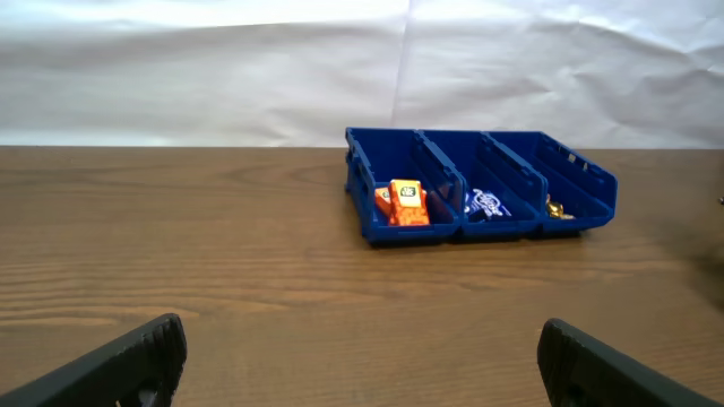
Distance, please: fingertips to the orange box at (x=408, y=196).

My estimate: 33 centimetres.

